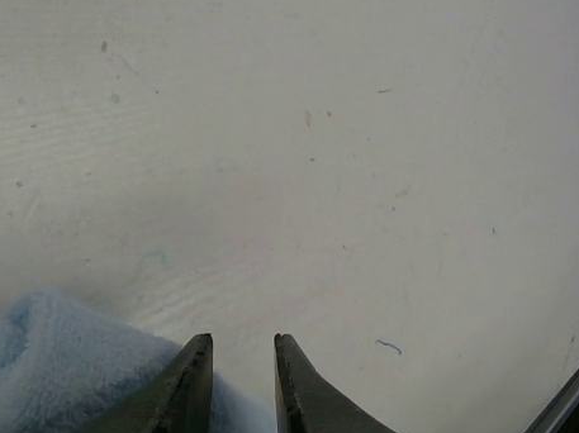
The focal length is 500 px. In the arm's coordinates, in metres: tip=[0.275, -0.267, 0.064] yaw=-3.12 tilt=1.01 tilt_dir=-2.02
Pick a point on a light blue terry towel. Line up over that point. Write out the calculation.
Light blue terry towel: pixel (39, 369)
Going straight down, the gripper lands at: (162, 323)
Error right in the image ≈ -0.053 m
Error up in the image ≈ -0.007 m
Image right, in the arm's axes = (cos(yaw), sin(yaw)) = (cos(-3.12), sin(-3.12)) = (-1.000, -0.022)
Image up, in the arm's axes = (-sin(yaw), cos(yaw)) = (0.022, -1.000)
Move = error right × image right + error up × image up = -0.053 × (-1.000, -0.022) + (-0.007) × (0.022, -1.000) = (0.053, 0.008) m
Target = tip + move = (0.275, -0.267) + (0.053, 0.008) = (0.328, -0.259) m
Distance to move = √(0.053² + 0.008²) = 0.054 m
Lined up already (within 0.02 m)? 0.054 ≥ 0.02, so no
